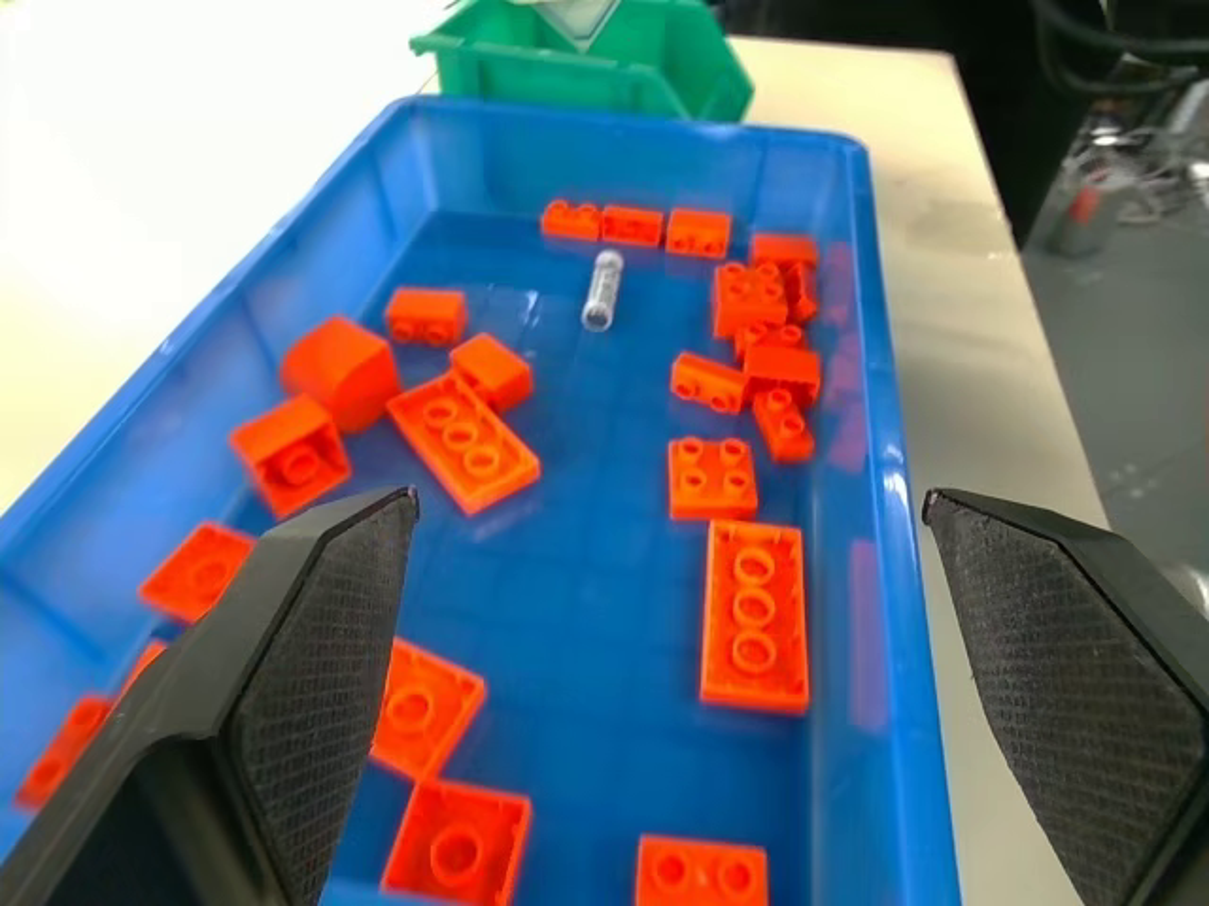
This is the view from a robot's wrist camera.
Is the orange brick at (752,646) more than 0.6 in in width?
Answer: yes
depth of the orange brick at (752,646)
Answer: ~8.3 in
